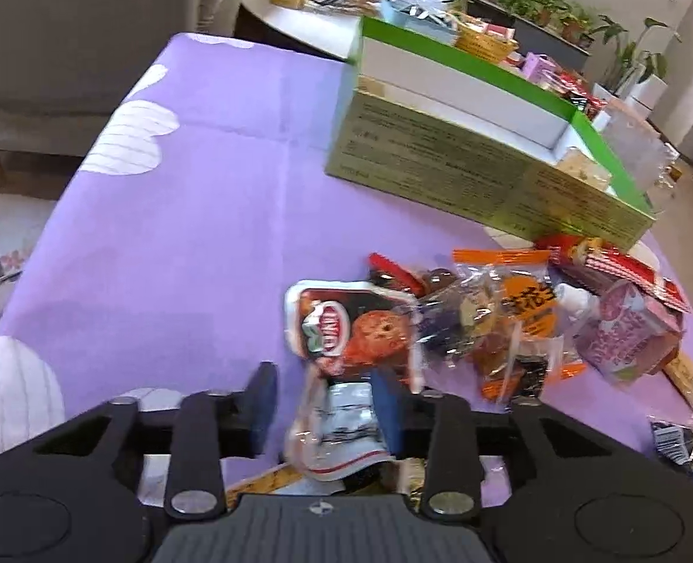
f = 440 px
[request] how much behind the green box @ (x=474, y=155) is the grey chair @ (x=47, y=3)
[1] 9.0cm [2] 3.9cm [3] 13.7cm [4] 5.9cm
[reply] 3
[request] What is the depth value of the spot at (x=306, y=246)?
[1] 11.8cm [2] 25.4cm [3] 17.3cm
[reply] 2
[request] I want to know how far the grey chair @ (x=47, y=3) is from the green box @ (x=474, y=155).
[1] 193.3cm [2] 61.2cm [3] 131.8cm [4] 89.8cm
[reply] 2
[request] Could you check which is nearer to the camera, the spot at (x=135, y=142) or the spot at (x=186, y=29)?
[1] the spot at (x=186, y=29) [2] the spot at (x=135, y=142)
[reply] 2
